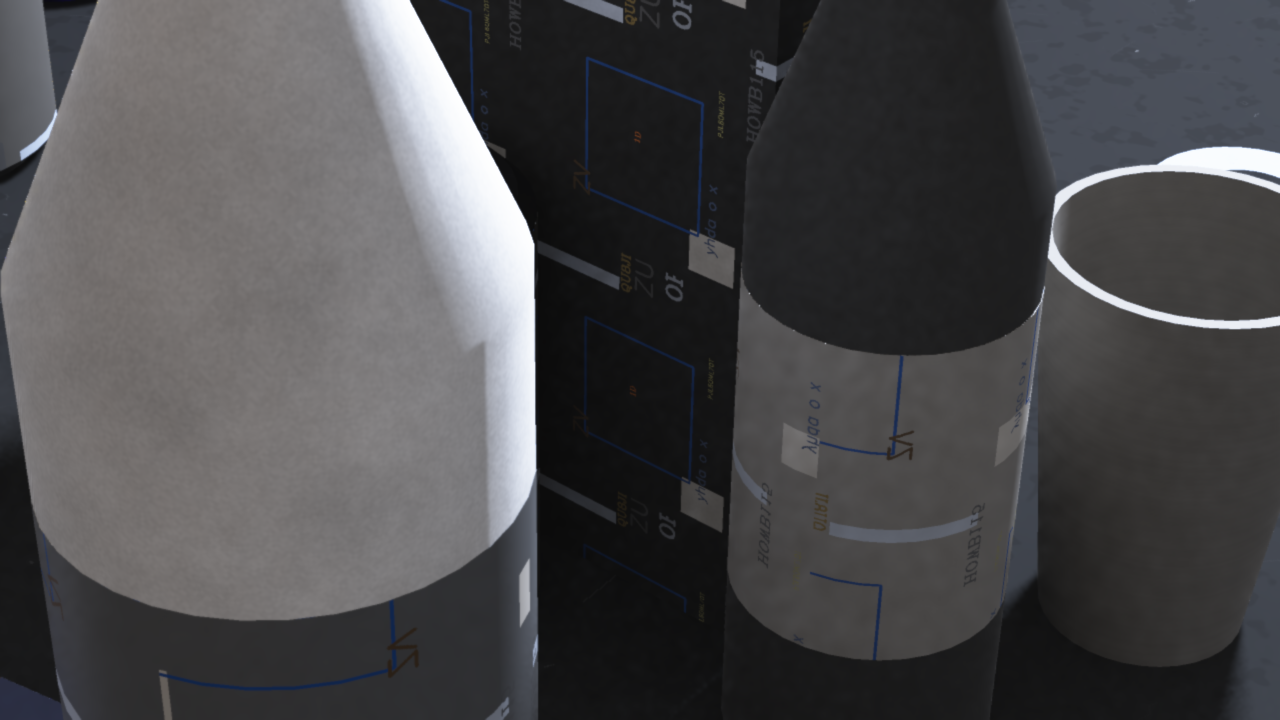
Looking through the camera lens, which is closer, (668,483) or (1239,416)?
(1239,416)

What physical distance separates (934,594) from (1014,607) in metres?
0.091

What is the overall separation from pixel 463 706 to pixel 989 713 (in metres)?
0.207

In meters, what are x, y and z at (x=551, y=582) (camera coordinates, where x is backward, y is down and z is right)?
(-0.590, 0.053, -0.021)

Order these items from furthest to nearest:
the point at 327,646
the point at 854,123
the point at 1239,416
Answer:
the point at 1239,416, the point at 854,123, the point at 327,646

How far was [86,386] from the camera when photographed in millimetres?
329

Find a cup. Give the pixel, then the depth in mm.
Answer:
(1158, 409), 521 mm

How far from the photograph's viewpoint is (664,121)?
0.515 metres

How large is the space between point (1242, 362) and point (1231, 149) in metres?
0.241

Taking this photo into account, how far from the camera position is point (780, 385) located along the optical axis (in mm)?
481

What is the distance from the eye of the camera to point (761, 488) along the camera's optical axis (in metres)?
0.499

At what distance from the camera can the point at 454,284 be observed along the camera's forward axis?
1.095ft

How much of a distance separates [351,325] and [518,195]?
0.202 meters

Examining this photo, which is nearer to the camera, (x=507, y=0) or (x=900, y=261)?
(x=900, y=261)

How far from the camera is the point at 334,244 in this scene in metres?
0.322

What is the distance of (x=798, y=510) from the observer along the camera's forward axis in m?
0.493

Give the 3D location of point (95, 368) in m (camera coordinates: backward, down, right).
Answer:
(-0.327, 0.001, -0.072)

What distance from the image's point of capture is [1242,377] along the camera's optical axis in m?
0.513
